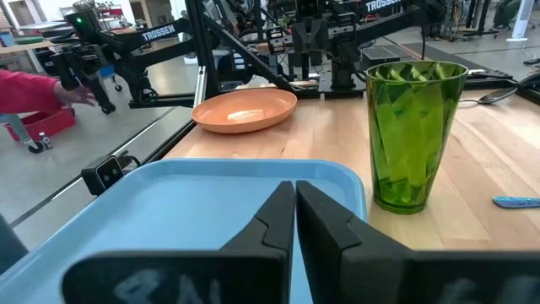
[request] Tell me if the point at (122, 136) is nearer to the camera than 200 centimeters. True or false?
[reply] false
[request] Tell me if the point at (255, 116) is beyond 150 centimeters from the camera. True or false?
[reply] false
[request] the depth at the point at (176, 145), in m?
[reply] about 0.563 meters
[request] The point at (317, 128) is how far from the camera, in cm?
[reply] about 55.3 centimeters
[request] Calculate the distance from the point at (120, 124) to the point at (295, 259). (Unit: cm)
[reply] about 366.3 centimeters
